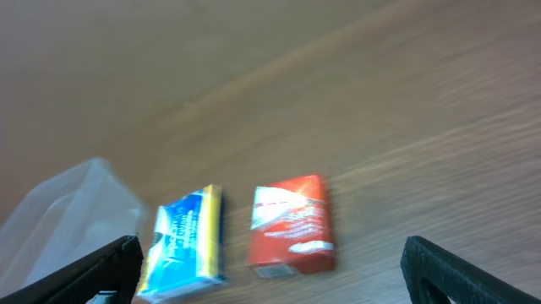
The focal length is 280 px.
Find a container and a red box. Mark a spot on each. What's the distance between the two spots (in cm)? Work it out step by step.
Container: at (81, 210), depth ≈ 31.8 cm
Red box: at (292, 243), depth ≈ 23.4 cm
Offset in the image plane ≈ 23.9 cm
Depth offset = 31.8 - 23.4 = 8.4 cm
Straight-line distance = √(offset in the image plane² + depth offset²) = √(23.9² + 8.4²) = 25.3 cm
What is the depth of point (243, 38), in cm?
57.9
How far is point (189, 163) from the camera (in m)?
0.46
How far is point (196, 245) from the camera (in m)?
0.28
